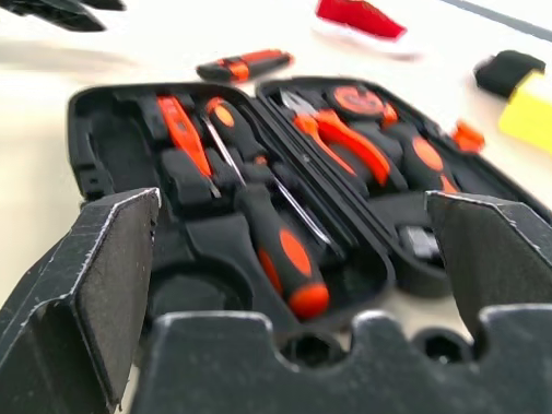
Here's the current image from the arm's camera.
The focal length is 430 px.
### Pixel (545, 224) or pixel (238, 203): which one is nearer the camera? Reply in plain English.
Going with pixel (545, 224).

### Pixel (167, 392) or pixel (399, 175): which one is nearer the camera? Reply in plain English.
Going with pixel (167, 392).

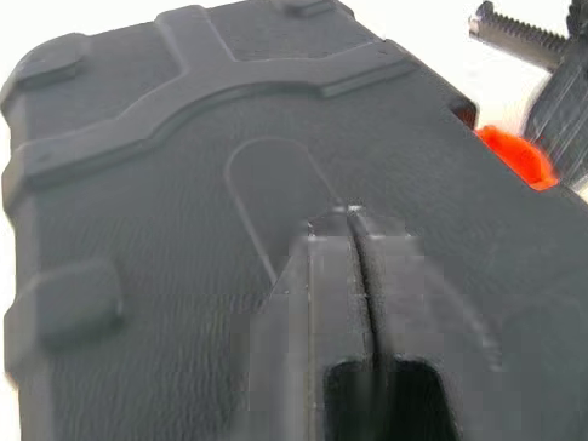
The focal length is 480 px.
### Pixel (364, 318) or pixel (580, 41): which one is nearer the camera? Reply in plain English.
Going with pixel (364, 318).

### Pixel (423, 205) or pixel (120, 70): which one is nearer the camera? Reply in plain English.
Going with pixel (423, 205).

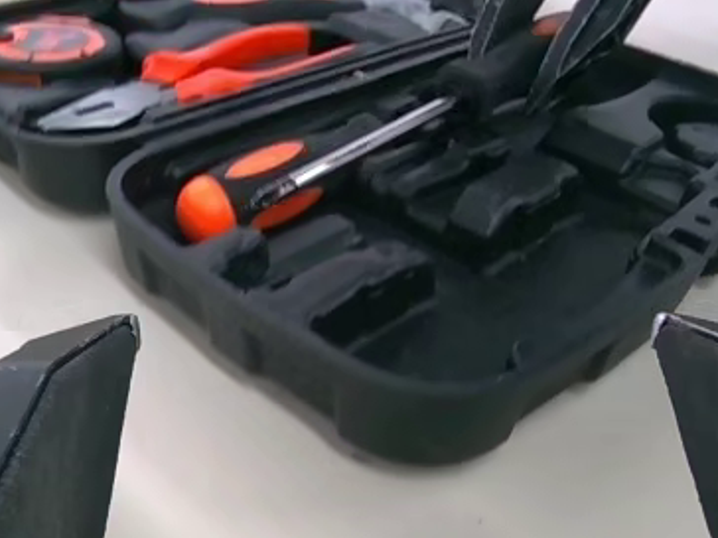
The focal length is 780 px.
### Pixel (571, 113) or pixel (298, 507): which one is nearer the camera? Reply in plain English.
Going with pixel (298, 507).

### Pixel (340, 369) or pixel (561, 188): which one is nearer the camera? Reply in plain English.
Going with pixel (340, 369).

